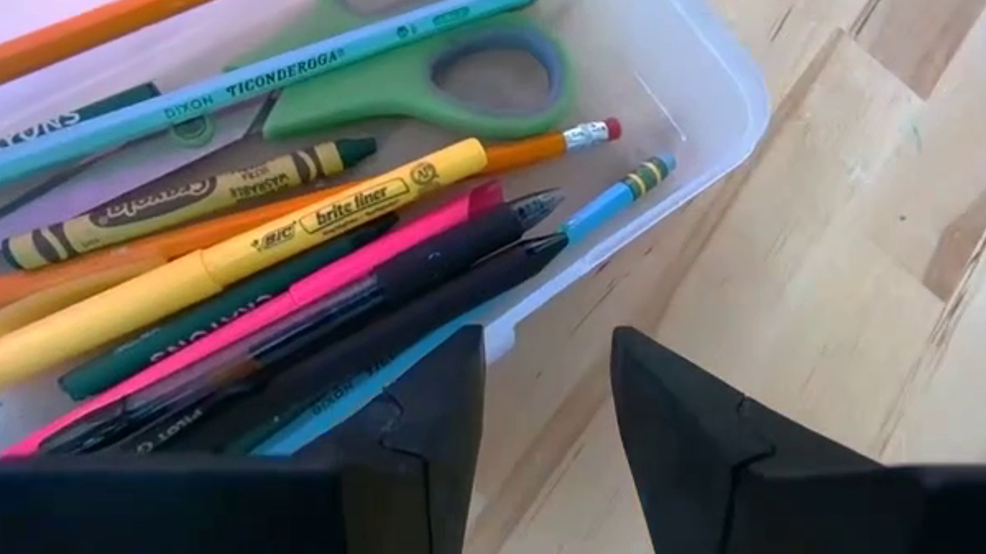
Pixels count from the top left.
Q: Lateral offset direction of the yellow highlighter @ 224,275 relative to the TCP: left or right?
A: left
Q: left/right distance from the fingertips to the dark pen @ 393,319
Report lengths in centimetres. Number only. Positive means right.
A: -3.6
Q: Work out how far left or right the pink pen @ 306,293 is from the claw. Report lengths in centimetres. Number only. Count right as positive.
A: -5.6
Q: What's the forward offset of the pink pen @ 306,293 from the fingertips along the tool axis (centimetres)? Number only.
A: 1.5
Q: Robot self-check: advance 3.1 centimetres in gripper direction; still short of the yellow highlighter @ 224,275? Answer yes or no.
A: No.
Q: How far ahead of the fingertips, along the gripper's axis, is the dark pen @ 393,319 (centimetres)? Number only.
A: 1.6
